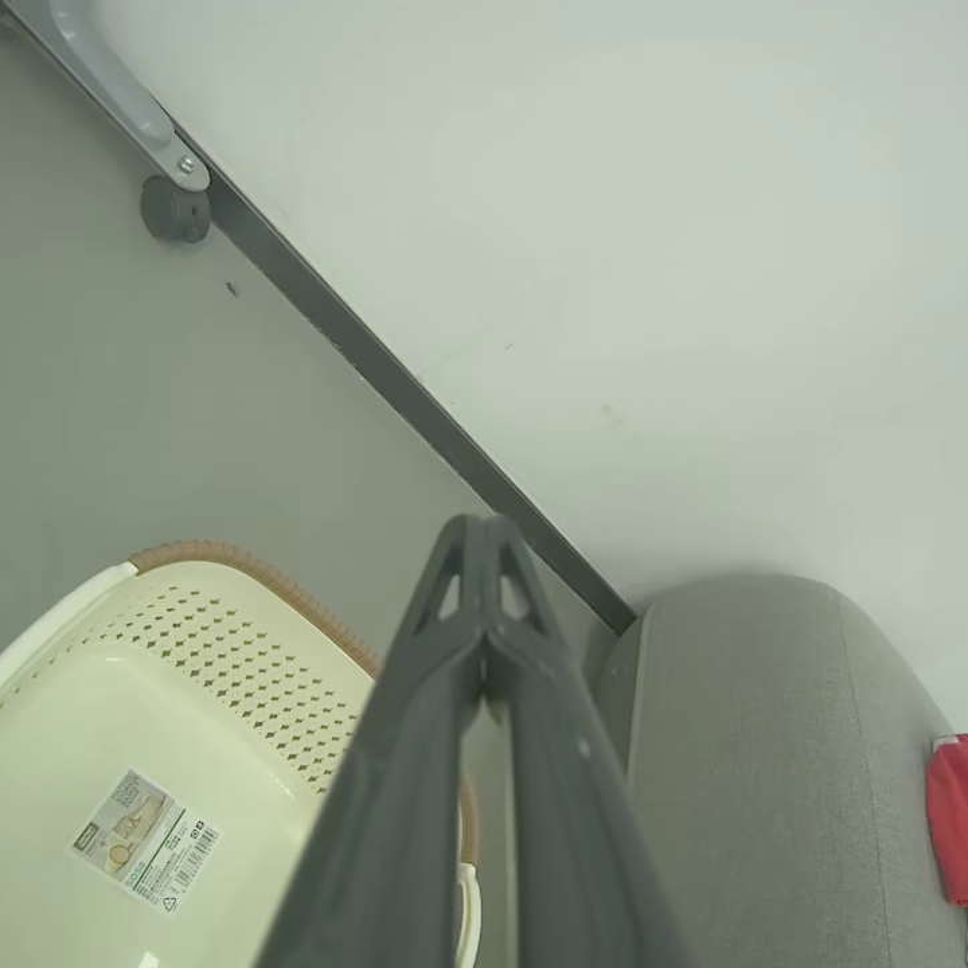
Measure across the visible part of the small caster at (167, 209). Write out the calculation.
True span ~ 6.7 cm
Endpoints: (140, 202), (210, 220)
Apparent span = sqrt((210 - 140)**2 + (220 - 202)**2) = 72 px
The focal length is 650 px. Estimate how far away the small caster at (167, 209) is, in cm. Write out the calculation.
Distance from the camera = focal length * true span / apparent span = 650 * 6.7 / 72 = 60.5 cm
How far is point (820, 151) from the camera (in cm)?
51.4
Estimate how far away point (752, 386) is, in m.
0.66
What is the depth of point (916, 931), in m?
0.48
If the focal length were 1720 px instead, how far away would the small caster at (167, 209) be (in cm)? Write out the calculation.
Distance from the camera = focal length * true span / apparent span = 1720 * 6.7 / 72 = 160.1 cm
